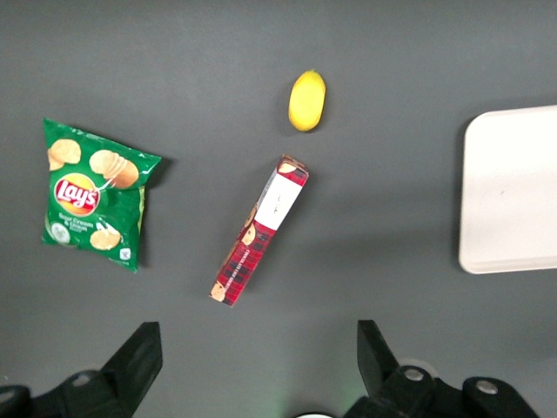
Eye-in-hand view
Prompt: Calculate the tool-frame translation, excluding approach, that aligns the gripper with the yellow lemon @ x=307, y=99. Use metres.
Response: 0.050 m to the right and 0.155 m up

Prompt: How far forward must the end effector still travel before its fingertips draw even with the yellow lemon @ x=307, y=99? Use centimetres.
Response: 32.5 cm

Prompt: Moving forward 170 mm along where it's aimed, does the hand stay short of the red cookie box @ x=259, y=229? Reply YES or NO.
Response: YES

